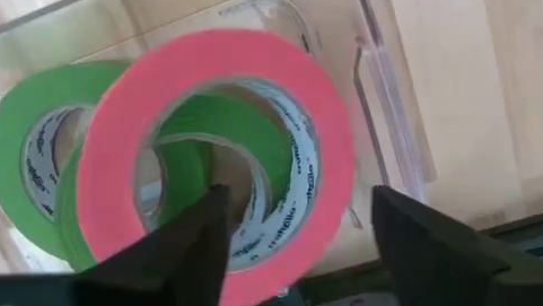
Say the depth of the surface at <148, 37>. Roughly 0.207 m.
how much deeper in the frame is the surface at <493, 174> than the surface at <5, 115> Roughly 0.033 m.
Nearer to camera: the surface at <164, 55>, or the surface at <107, 55>? The surface at <164, 55>.
Is the surface at <183, 79> located more distant from the camera compared to the surface at <525, 63>? No.
Calculate the distance from the surface at <5, 115> to the surface at <107, 55>. Roughly 0.062 m.
